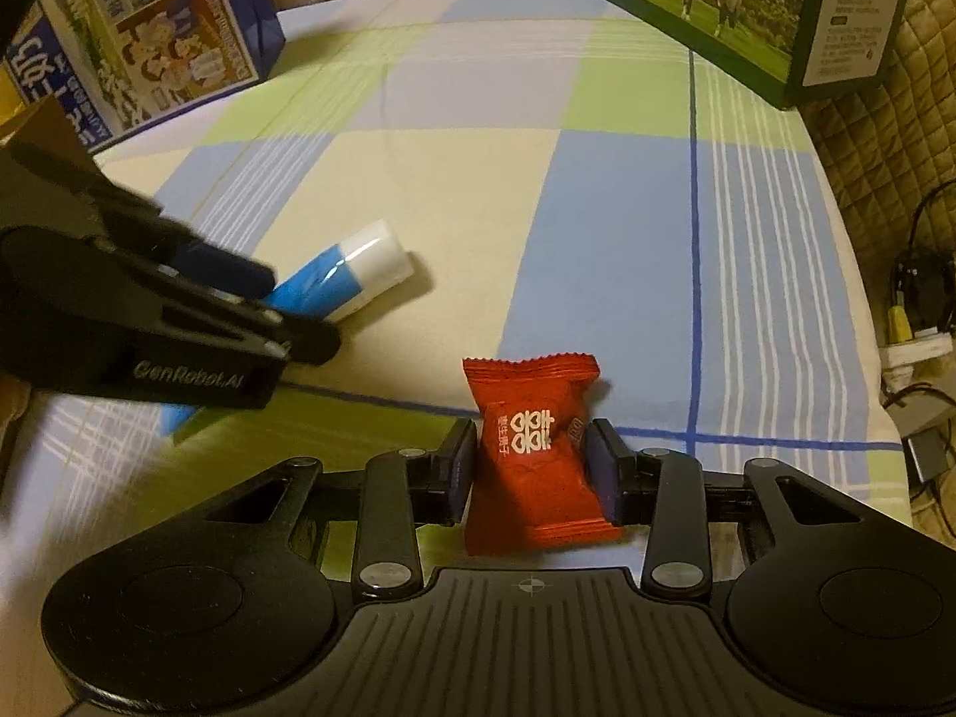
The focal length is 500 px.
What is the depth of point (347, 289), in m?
0.195
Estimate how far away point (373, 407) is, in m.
0.185
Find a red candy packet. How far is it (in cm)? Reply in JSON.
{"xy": [533, 498], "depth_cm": 12.7}
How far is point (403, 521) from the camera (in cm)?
7.1
